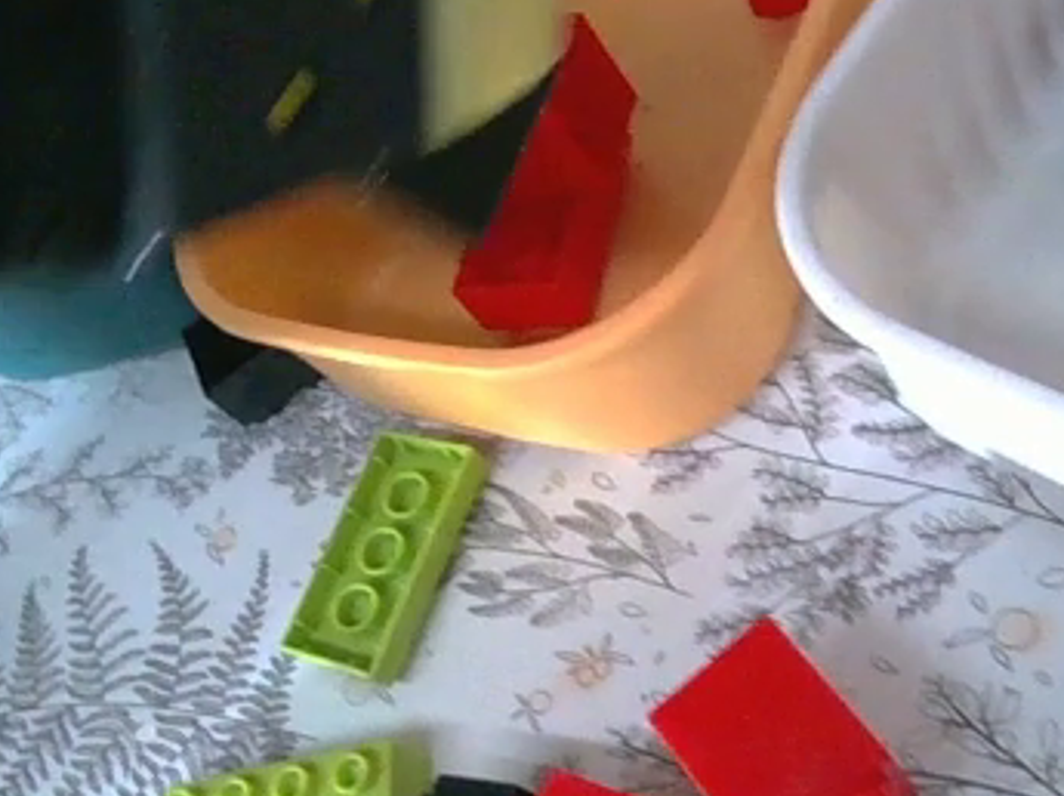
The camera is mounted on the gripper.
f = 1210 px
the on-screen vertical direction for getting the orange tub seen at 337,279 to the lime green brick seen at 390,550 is down
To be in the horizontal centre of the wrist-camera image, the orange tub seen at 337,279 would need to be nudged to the right.
